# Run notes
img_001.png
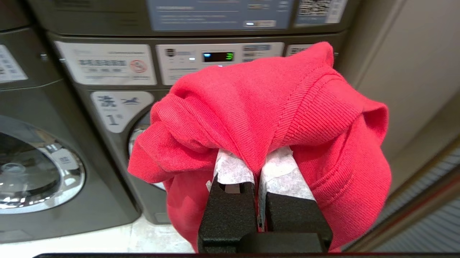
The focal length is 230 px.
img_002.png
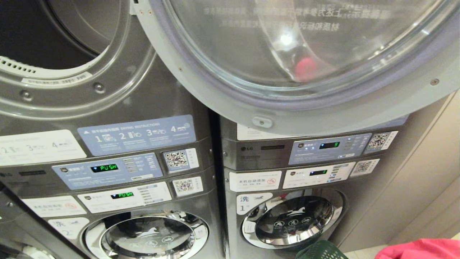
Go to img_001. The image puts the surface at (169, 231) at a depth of 1.196 meters.
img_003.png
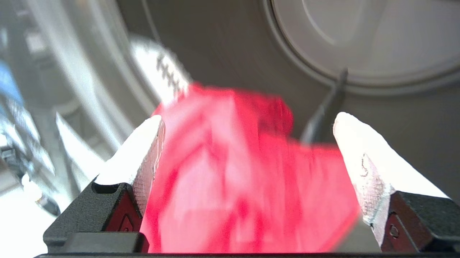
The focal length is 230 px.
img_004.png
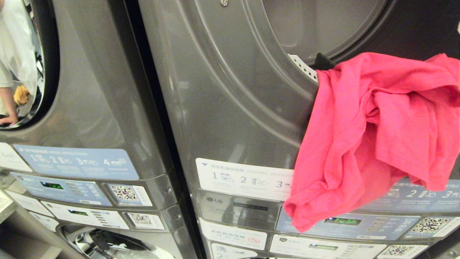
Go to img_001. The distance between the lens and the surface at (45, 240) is 1.140 meters.
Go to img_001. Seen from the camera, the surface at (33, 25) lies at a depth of 0.503 meters.
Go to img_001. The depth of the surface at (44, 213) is 0.966 meters.
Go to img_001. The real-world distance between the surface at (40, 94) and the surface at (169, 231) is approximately 0.883 meters.
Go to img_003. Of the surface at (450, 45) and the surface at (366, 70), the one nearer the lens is the surface at (450, 45).
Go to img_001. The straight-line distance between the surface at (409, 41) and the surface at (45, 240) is 1.654 meters.
